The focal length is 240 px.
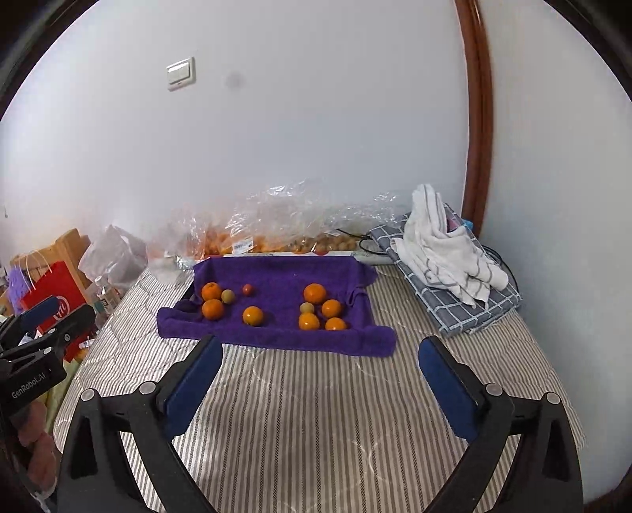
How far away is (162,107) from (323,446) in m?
0.83

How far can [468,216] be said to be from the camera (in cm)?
61.9

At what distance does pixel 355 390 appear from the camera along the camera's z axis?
0.959 feet

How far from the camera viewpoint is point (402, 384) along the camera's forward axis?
29.3 cm

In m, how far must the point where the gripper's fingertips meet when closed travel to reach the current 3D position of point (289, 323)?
0.28

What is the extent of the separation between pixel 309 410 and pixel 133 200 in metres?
0.80

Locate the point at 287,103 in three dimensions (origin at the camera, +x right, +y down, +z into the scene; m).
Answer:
(-0.080, -0.406, 0.492)

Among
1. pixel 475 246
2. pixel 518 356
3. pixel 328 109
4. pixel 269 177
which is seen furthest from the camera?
pixel 269 177

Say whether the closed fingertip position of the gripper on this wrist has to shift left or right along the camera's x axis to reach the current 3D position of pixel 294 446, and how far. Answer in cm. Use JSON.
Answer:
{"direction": "left", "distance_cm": 3.1}

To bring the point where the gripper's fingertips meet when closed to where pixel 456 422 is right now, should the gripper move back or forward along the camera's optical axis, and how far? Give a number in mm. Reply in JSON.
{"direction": "back", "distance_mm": 62}

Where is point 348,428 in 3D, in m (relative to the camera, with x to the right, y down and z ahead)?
(0.034, 0.191, 0.246)

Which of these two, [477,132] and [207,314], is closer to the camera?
[207,314]

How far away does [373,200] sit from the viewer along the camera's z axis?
1.746 ft

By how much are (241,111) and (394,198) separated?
0.44m

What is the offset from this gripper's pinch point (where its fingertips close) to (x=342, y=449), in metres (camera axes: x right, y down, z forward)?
(0.024, 0.171, 0.094)

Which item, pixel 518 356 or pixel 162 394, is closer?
pixel 162 394

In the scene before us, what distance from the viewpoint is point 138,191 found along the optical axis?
58.9cm

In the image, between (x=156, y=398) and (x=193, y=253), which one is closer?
(x=156, y=398)

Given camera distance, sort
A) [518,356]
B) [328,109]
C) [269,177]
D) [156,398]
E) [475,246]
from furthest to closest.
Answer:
[269,177] → [328,109] → [475,246] → [518,356] → [156,398]

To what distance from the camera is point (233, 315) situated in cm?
41.4

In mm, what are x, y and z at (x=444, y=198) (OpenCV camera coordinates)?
(362, -206, 626)

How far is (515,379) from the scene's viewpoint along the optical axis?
0.844ft

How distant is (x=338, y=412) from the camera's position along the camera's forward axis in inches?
10.47

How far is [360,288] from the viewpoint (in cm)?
42.0

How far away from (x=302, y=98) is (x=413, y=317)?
547mm

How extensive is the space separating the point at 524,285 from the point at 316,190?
552 millimetres

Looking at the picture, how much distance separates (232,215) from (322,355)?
1.439ft
